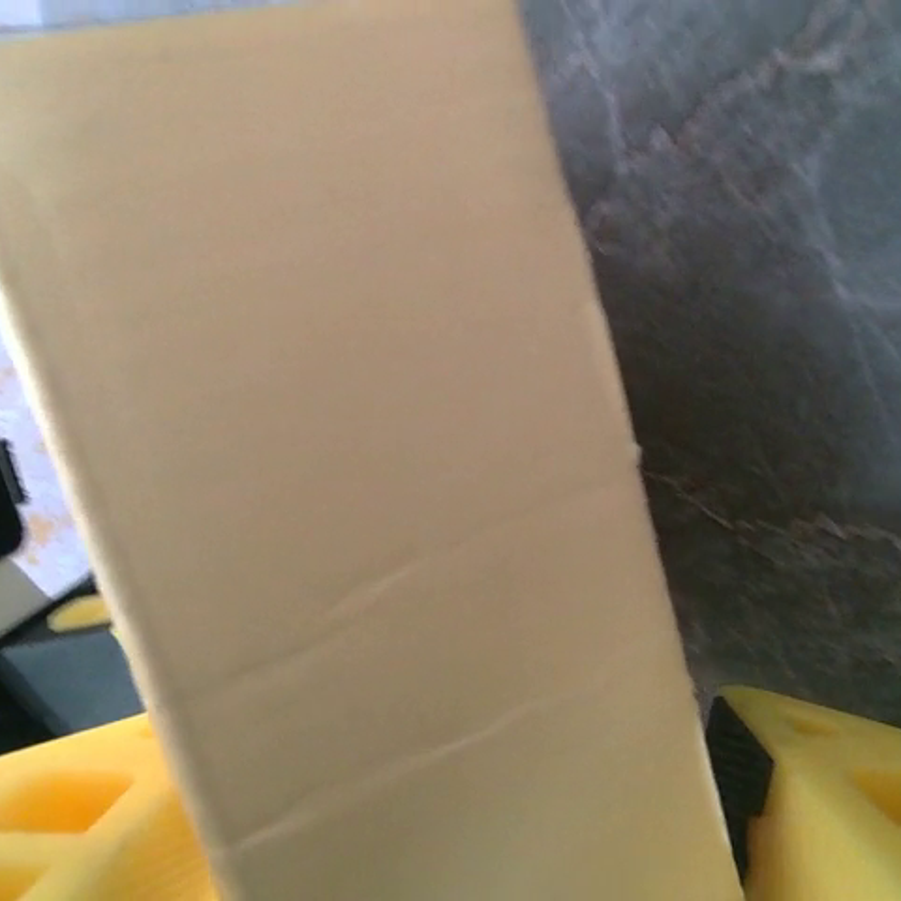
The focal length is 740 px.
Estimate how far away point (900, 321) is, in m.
0.07
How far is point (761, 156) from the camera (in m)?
0.08
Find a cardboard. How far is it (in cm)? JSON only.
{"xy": [276, 243], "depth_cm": 5.7}
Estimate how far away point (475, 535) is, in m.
0.06
